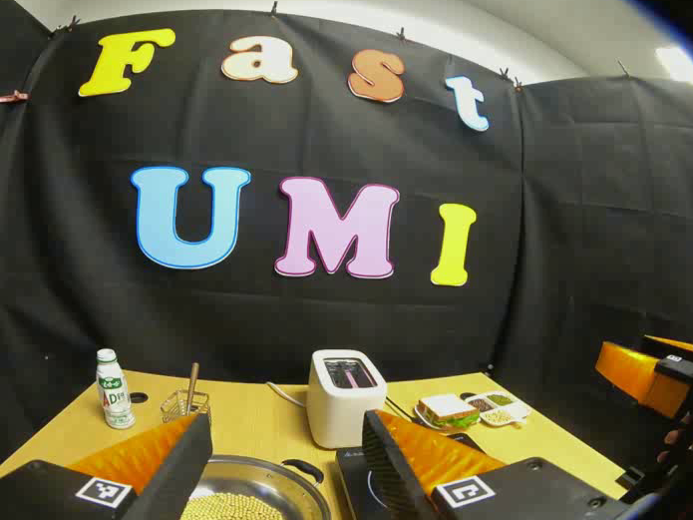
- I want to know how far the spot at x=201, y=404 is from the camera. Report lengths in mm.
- 561 millimeters
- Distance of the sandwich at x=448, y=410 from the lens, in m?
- 0.616 meters
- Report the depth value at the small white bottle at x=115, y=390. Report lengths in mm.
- 446 millimeters
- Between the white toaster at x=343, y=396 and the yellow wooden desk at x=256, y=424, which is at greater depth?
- The yellow wooden desk
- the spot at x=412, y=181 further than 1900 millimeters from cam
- No
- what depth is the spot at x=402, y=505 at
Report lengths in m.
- 0.075 meters
